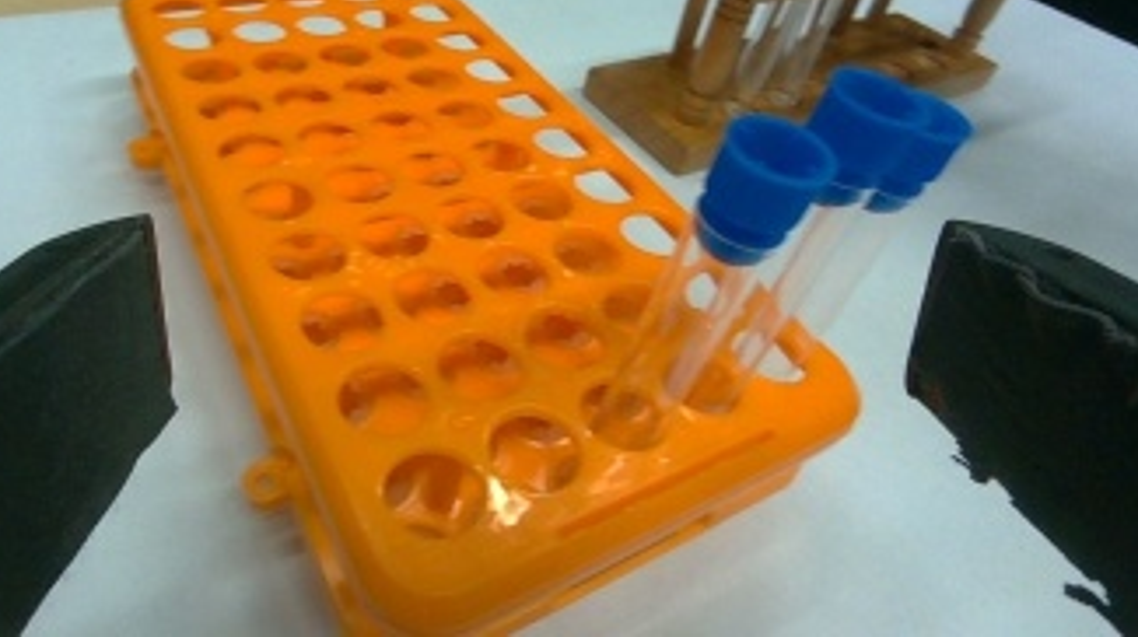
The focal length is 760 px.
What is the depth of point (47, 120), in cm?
28.6
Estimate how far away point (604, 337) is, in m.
0.177
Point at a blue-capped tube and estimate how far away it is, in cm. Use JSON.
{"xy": [772, 173], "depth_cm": 10.5}
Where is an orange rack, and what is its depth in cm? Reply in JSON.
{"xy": [432, 225], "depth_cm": 19.7}
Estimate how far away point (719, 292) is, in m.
0.125
